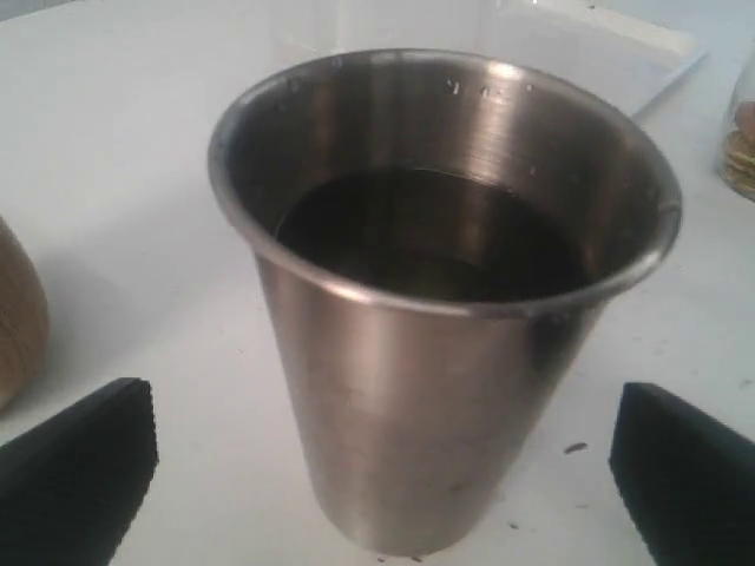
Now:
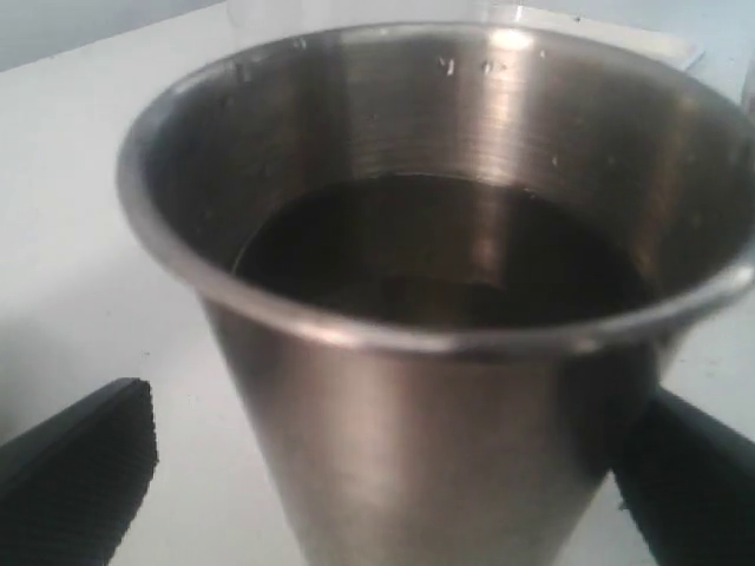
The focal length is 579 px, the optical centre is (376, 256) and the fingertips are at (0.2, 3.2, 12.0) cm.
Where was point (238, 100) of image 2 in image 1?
[288, 106]
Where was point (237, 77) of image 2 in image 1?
[288, 88]
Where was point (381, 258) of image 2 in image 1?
[387, 233]
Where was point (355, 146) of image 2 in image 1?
[375, 144]
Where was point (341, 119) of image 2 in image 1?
[366, 123]
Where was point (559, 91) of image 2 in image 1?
[540, 118]
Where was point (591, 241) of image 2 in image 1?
[554, 236]
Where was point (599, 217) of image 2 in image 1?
[561, 219]
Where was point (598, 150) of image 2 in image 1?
[565, 168]
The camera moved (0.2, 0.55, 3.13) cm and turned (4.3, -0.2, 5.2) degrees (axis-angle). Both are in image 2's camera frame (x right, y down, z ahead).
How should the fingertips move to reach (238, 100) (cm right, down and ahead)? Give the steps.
In image 1: (288, 106)
Lens distortion: small
With the camera's turn undone = (288, 106) rotated by (-4.3, 0.2, -5.2) degrees = (280, 160)
Disparity in y = 160 − 100 = 60 px
Pixels from centre = 160 − 256 = -96 px
Depth = (focal length × move down − pixels from centre × move ahead) / disparity = (579 × 0.55 − (-96) × 3.13) / 60 = (318.45 − (-300.48)) / 60 = 618.93 / 60 = 10.3 cm
Right of the camera = (x − centre x) × depth / focal length = (238 − 376) × 10.3 / 579 = -2.5 cm
Down from the camera = (y − centre y) × depth / focal length = (100 − 256) × 10.3 / 579 = -2.8 cm
From the fingertips = (right, down, depth) − fingertips = (-2.5, -2.8, 10.3) − (0.2, 3.2, 12.0) = (-2.7, -6.0, -1.7) cm
Is that point where the fingertips would close? no
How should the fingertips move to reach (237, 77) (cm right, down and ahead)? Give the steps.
In image 1: (288, 88)
Lens distortion: small
With the camera's turn undone = (288, 88) rotated by (-4.3, 0.2, -5.2) degrees = (279, 143)
Disparity in y = 143 − 77 = 66 px
Pixels from centre = 143 − 256 = -113 px
Depth = (focal length × move down − pixels from centre × move ahead) / disparity = (579 × 0.55 − (-113) × 3.13) / 66 = (318.45 − (-353.69)) / 66 = 672.14 / 66 = 10.2 cm
Right of the camera = (x − centre x) × depth / focal length = (237 − 376) × 10.2 / 579 = -2.4 cm
Down from the camera = (y − centre y) × depth / focal length = (77 − 256) × 10.2 / 579 = -3.2 cm
From the fingertips = (right, down, depth) − fingertips = (-2.4, -3.2, 10.2) − (0.2, 3.2, 12.0) = (-2.6, -6.4, -1.8) cm
Is that point where the fingertips would close? no
